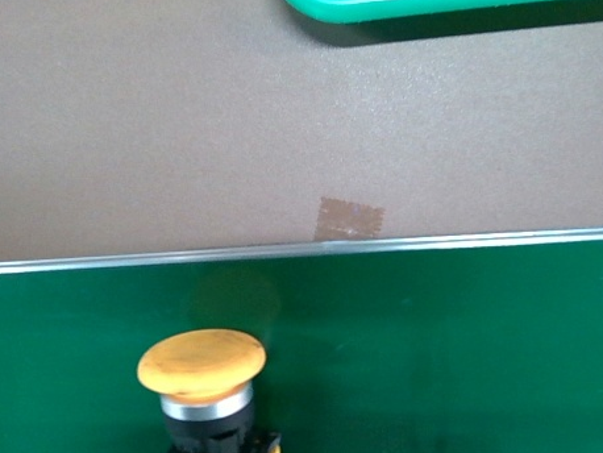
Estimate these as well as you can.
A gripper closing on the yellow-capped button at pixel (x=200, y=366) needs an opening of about 3.9 cm.
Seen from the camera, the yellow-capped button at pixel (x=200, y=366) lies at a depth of 15.9 cm.
